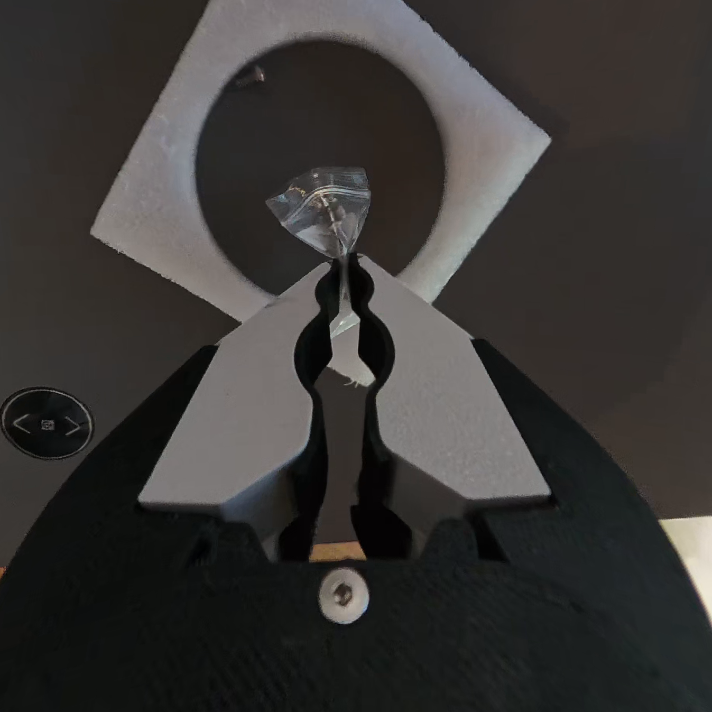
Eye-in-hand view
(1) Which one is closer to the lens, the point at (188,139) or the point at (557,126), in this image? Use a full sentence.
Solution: Measured from the camera, the closer of the point at (188,139) and the point at (557,126) is the point at (188,139).
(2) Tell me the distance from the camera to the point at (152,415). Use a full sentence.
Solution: The camera sees the point at (152,415) at a depth of 8.1 cm.
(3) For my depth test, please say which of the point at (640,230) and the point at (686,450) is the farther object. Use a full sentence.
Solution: Measured from the camera, the farther of the point at (640,230) and the point at (686,450) is the point at (686,450).
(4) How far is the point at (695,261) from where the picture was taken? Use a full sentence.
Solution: The point at (695,261) has a depth from the camera of 18.8 cm.
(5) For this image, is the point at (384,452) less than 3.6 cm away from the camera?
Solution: No.
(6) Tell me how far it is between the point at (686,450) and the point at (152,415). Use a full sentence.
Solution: Between the point at (686,450) and the point at (152,415), the distance is 26.8 cm.
